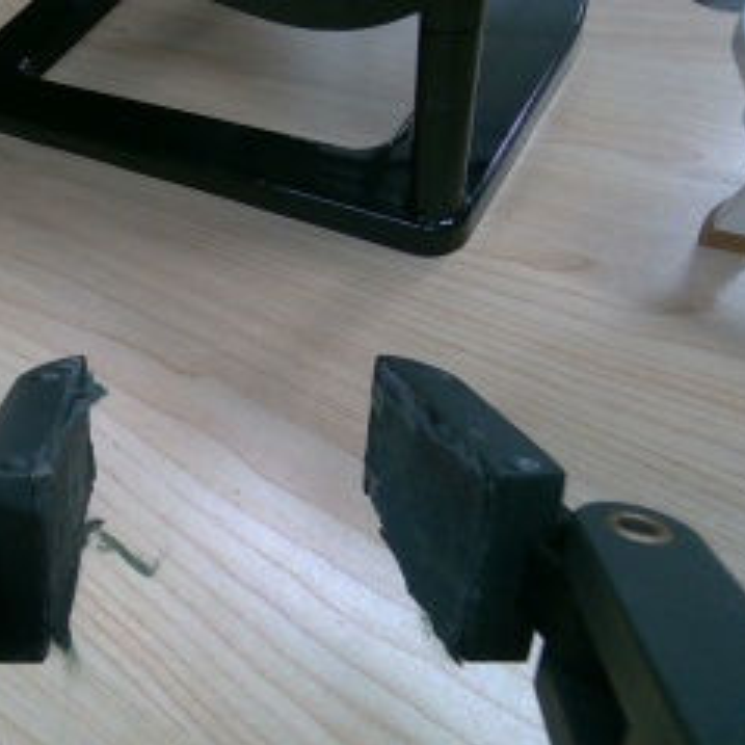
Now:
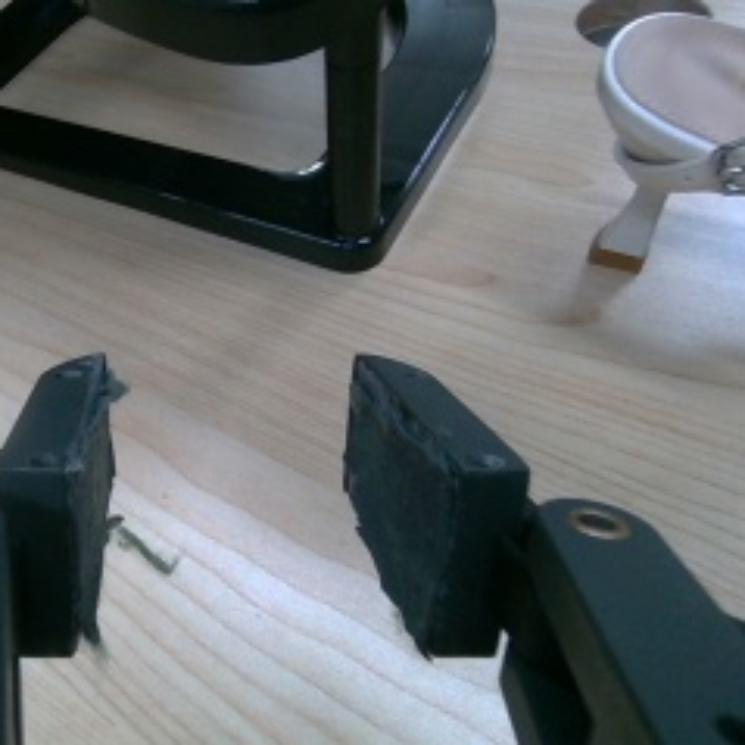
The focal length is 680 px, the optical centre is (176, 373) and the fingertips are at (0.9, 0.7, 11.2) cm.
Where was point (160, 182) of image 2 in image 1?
[223, 160]
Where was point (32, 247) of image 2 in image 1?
[89, 230]
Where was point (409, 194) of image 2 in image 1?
[496, 172]
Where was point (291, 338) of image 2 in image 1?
[368, 326]
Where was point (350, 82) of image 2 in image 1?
[446, 48]
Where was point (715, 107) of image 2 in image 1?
out of view
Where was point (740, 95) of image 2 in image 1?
out of view
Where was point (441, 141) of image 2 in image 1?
[529, 114]
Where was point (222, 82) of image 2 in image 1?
[285, 55]
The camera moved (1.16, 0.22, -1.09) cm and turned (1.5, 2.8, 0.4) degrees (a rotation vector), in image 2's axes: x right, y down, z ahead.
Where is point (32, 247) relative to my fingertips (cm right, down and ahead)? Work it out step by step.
Match in image 1: (89, 230)
Lens distortion: small
Without the rotation = (89, 230) rotated by (-1.5, -2.8, -0.4) degrees = (55, 248)
Shift in x = 55 - 32 = 23 px
Pixels from centre = 55 - 176 = -121 px
Depth = (focal length × move right - pixels from centre × move ahead) / shift = (680 × 1.16 - (-121) × (-1.09)) / 23 = (788.8 - 131.89) / 23 = 656.91 / 23 = 28.6 cm
Right of the camera = (x - centre x) × depth / focal length = (32 - 176) × 28.6 / 680 = -6.1 cm
Down from the camera = (y - centre y) × depth / focal length = (247 - 373) × 28.6 / 680 = -5.3 cm
Offset = (right, down, depth) - fingertips = (-6.1, -5.3, 28.6) - (0.9, 0.7, 11.2) = (-7.0, -6.0, 17.4) cm
Between the fingers? no
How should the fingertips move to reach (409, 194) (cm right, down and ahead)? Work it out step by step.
Match in image 1: (496, 172)
Lens distortion: small
Without the rotation = (496, 172) rotated by (-1.5, -2.8, -0.4) degrees = (453, 193)
Shift in x = 453 - 409 = 44 px
Pixels from centre = 453 - 176 = 277 px
Depth = (focal length × move right - pixels from centre × move ahead) / shift = (680 × 1.16 - 277 × (-1.09)) / 44 = (788.8 - (-301.93)) / 44 = 1090.73 / 44 = 24.8 cm
Right of the camera = (x - centre x) × depth / focal length = (409 - 176) × 24.8 / 680 = 8.5 cm
Down from the camera = (y - centre y) × depth / focal length = (194 - 373) × 24.8 / 680 = -6.5 cm
Offset = (right, down, depth) - fingertips = (8.5, -6.5, 24.8) - (0.9, 0.7, 11.2) = (7.6, -7.2, 13.6) cm
Between the fingers? no
